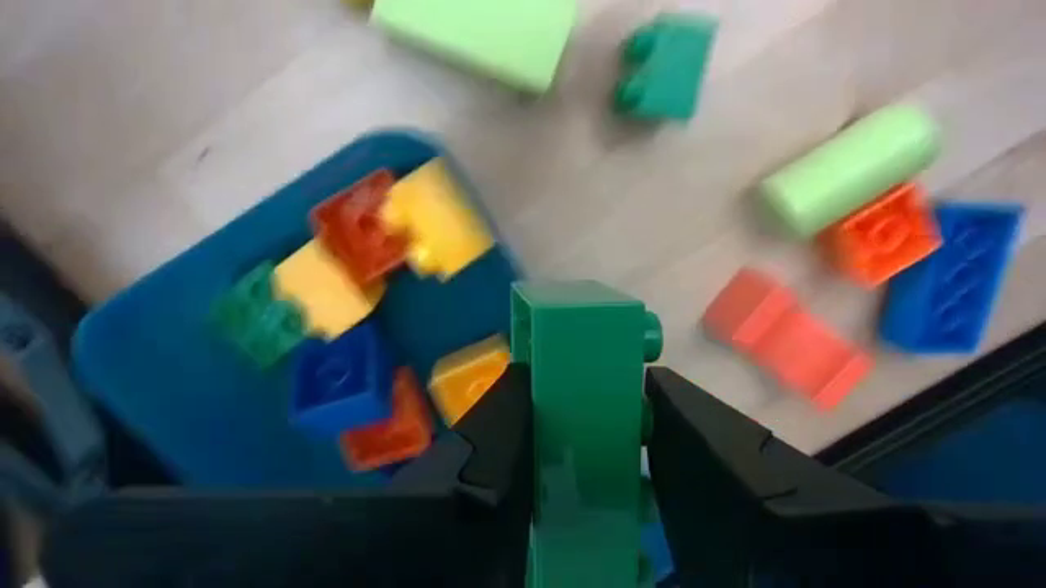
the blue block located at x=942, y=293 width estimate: 35 millimeters
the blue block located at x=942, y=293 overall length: 64 millimeters
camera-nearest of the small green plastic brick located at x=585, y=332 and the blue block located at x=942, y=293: the small green plastic brick
